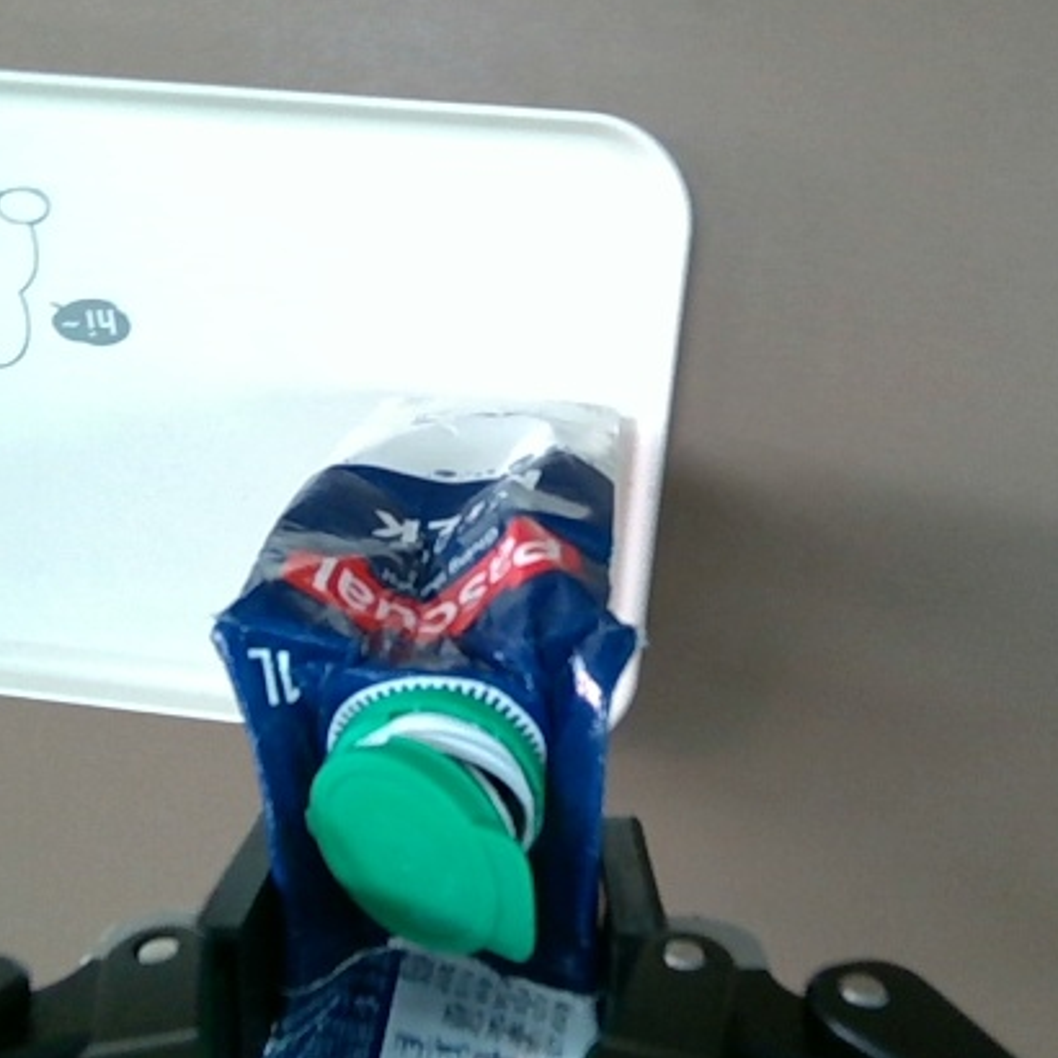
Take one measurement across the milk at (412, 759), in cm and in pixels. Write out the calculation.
True span ≈ 4.7 cm
Edge pixels: (257, 764), (606, 754)
Apparent span = √((606 − 257)² + (764 − 754)²) = 349 px
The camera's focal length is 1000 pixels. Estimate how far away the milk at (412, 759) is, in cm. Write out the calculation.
Distance from the camera = focal length × true span ÷ apparent span = 1000 × 4.7 ÷ 349 = 13.5 cm
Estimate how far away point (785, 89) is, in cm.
31.3
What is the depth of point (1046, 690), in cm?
35.6
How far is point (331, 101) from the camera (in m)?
0.32
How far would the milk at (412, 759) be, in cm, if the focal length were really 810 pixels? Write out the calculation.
Distance from the camera = focal length × true span ÷ apparent span = 810 × 4.7 ÷ 349 = 10.9 cm
